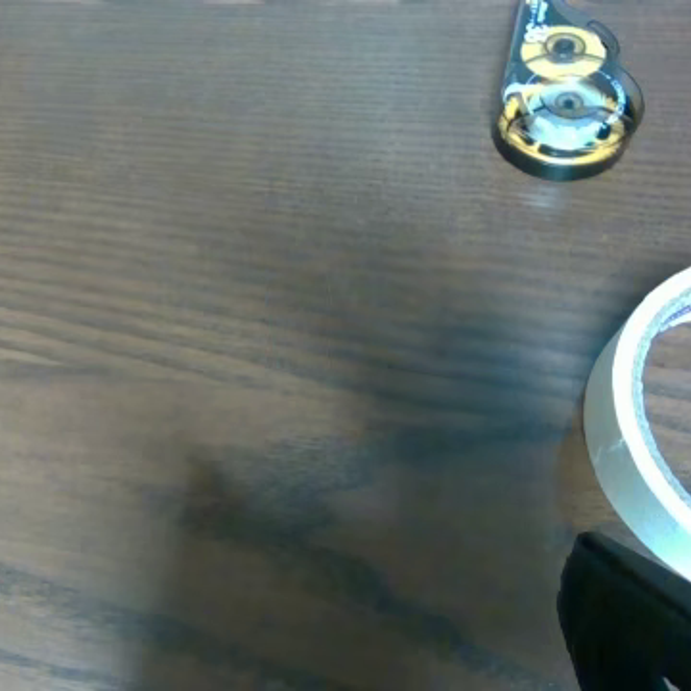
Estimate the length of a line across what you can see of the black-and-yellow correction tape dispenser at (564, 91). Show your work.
True size ≈ 4.7 cm
Opposite edges: (503, 78), (642, 109)
Apparent size = sqrt((642 - 503)^2 + (109 - 78)^2) = 142 px
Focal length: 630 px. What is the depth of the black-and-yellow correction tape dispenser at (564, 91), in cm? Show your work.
Distance from the camera = focal length * true size / apparent size = 630 * 4.7 / 142 = 20.9 cm
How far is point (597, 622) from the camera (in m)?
0.085
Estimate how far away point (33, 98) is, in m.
0.267
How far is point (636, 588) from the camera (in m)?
0.077
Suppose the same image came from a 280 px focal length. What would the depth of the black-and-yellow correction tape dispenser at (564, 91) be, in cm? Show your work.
Distance from the camera = focal length * true size / apparent size = 280 * 4.7 / 142 = 9.3 cm
